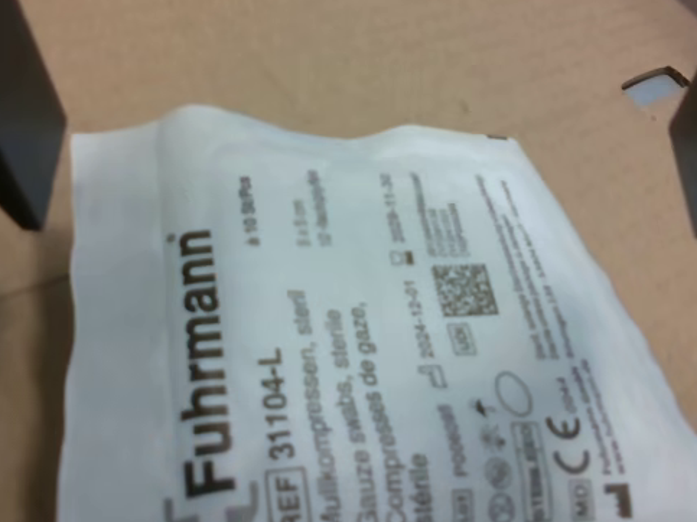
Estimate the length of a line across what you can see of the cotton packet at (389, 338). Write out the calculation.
Real size ≈ 8.3 cm
Opposite edges: (74, 338), (644, 338)
Apparent size = 644 - 74 = 570 px
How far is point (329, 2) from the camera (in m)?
0.209
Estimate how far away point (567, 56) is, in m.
0.230
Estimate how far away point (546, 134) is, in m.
0.206
